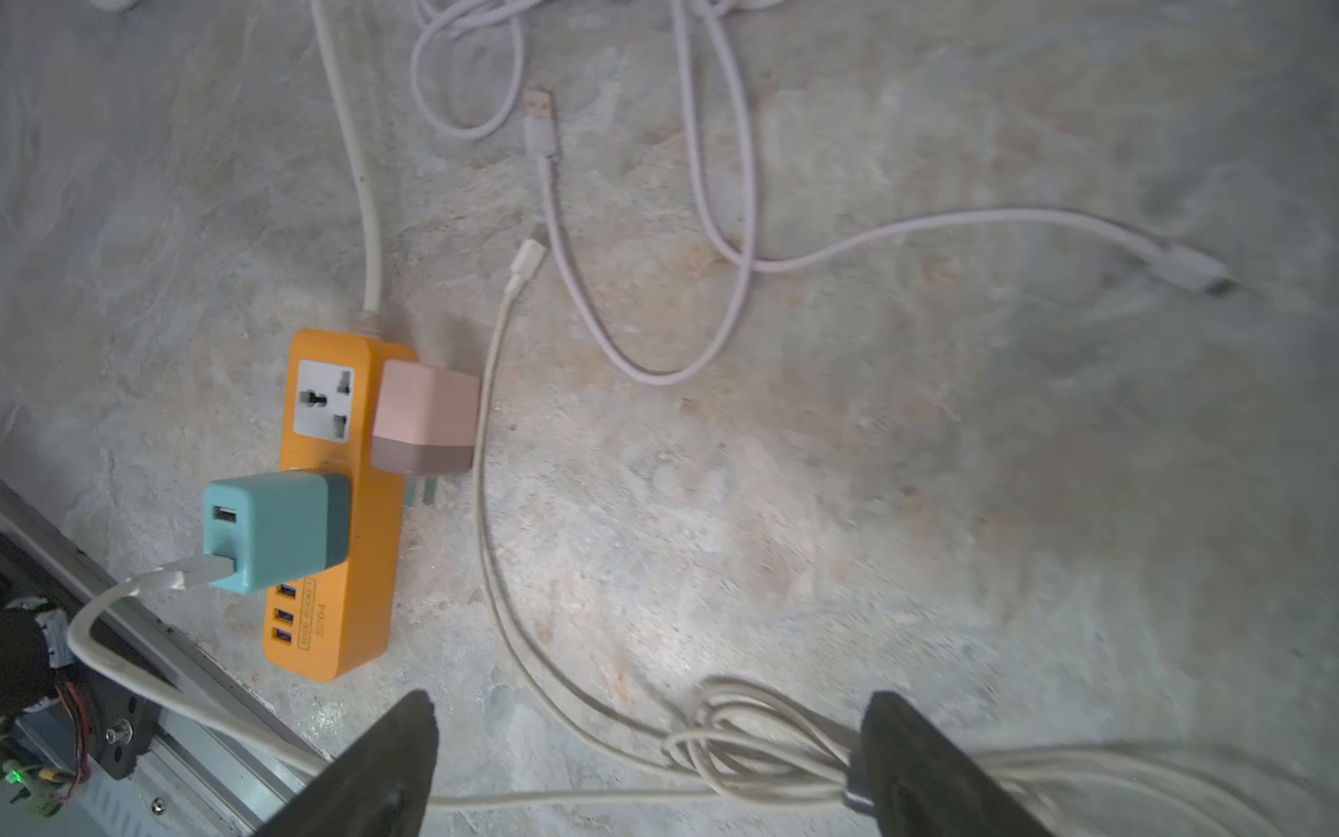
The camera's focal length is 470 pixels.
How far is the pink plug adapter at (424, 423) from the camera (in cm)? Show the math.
Physical span ~ 4.7 cm
Endpoints: (418, 475), (432, 366)
Apparent span = sqrt((432 - 418)**2 + (475 - 366)**2) = 110 px
Depth = focal length * physical span / apparent span = 470 * 4.7 / 110 = 20.1 cm
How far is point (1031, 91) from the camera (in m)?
0.174
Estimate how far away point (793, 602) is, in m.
0.200
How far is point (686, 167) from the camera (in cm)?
20.9
